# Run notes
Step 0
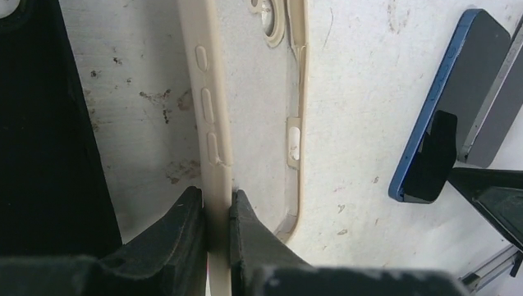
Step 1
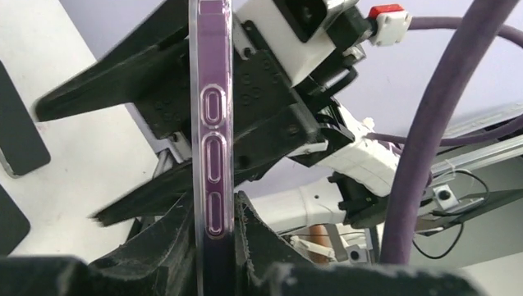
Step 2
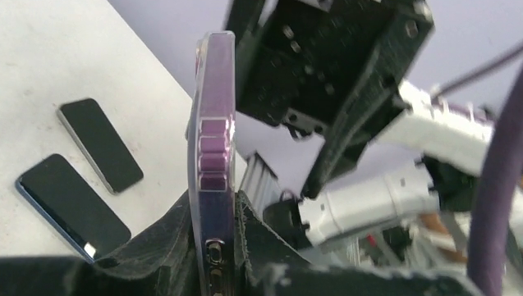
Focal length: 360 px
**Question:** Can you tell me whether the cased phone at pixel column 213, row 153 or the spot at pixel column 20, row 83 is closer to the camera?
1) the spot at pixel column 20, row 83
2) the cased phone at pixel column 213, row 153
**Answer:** 2)

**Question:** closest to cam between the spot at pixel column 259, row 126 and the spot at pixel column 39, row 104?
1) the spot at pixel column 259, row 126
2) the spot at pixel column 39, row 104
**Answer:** 2)

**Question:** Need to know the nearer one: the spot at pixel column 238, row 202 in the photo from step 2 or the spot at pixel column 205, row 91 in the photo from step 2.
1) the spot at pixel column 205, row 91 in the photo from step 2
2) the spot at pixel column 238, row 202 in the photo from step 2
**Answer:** 1)

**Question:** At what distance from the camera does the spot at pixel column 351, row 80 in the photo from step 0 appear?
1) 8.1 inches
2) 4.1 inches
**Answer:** 1)

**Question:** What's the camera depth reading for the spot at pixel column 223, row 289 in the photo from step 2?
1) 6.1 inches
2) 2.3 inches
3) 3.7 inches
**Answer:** 3)

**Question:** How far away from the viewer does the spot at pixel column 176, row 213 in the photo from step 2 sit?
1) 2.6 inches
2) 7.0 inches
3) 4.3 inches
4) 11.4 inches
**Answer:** 3)

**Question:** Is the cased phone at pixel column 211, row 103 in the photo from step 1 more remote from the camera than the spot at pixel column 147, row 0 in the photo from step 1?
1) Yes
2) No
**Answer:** 2)

